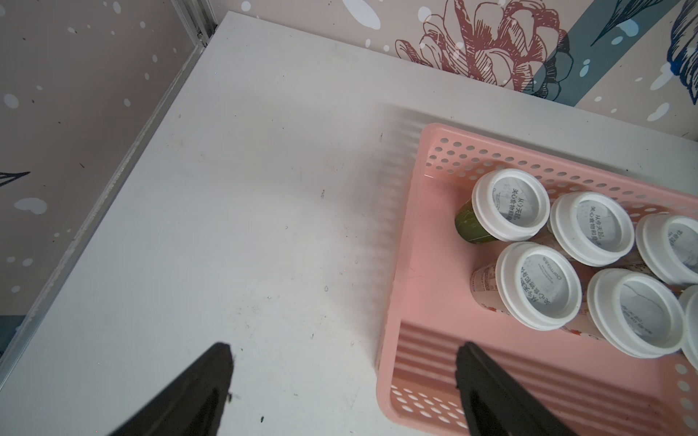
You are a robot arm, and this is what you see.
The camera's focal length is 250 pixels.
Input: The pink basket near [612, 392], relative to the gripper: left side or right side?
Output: Right.
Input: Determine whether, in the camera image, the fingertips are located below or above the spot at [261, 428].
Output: Above.
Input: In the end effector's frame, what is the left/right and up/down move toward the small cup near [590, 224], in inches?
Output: 9.9 inches right, then 1.4 inches down.
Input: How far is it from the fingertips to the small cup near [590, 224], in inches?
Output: ~11.7 inches.
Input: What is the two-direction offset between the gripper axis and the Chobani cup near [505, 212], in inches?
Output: 6.3 inches right, then 0.9 inches down.
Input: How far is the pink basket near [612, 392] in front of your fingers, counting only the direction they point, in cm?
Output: ~9.2 centimeters.
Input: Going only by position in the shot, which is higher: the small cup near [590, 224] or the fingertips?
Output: The small cup near [590, 224].
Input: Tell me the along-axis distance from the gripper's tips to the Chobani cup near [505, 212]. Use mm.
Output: ~156 millimeters.
